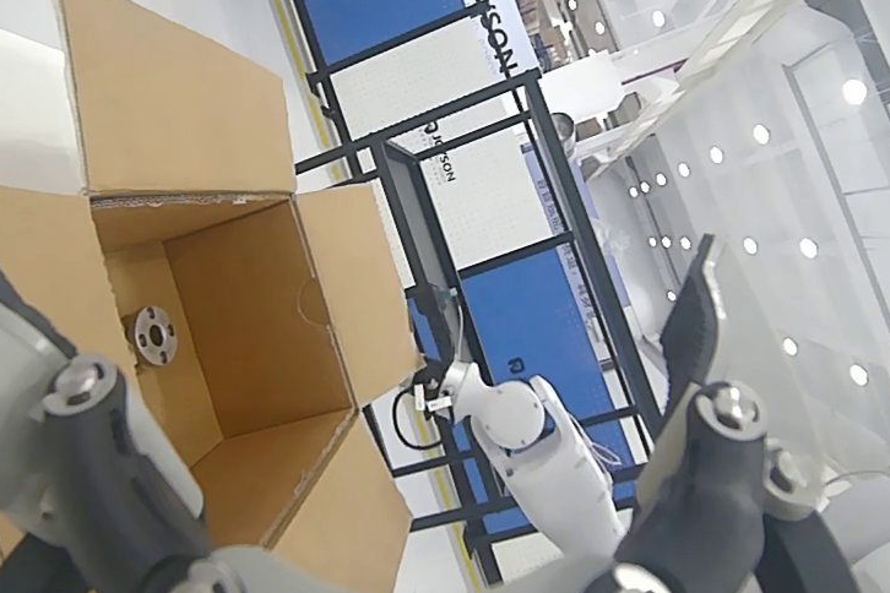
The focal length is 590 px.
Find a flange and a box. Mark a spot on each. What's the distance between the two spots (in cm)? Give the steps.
Flange: at (158, 332), depth ≈ 53.4 cm
Box: at (204, 294), depth ≈ 61.2 cm
Gap in the image plane ≈ 2.9 cm
Depth gap = 61.2 − 53.4 = 7.8 cm
Distance = √(gap in the image plane² + depth gap²) = √(2.9² + 7.8²) = 8.3 cm
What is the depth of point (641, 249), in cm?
600.1
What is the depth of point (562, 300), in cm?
325.6
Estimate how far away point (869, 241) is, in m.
4.830
